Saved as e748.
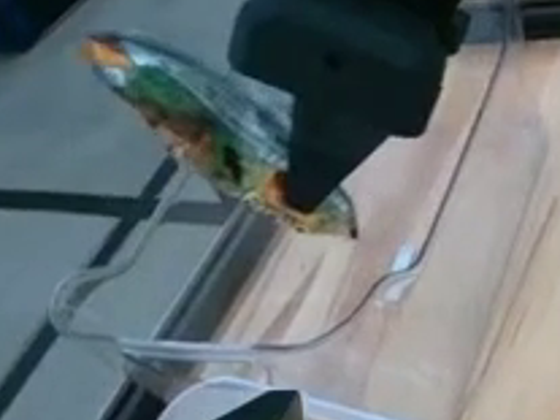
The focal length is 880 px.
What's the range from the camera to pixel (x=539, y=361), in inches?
Approximately 15.2 inches

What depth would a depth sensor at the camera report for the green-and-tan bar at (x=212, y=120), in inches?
Approximately 13.2 inches

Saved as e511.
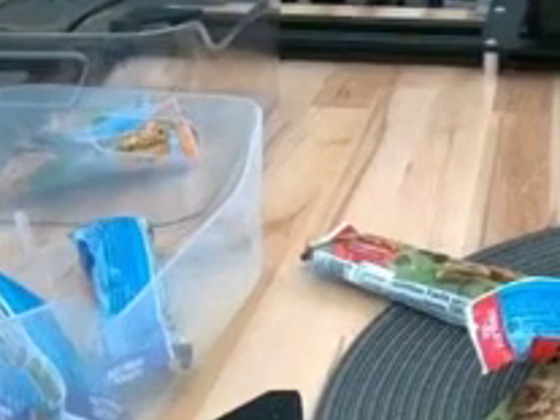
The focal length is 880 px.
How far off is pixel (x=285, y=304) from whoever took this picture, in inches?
Approximately 16.2 inches

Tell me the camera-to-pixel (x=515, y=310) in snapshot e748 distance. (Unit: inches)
Approximately 16.3 inches

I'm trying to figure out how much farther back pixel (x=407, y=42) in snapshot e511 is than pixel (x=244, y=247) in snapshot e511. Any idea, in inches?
Approximately 12.4 inches

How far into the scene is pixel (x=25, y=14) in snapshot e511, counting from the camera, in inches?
Approximately 27.6 inches

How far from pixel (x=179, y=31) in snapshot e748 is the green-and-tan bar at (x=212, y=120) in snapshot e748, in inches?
Approximately 99.7 inches

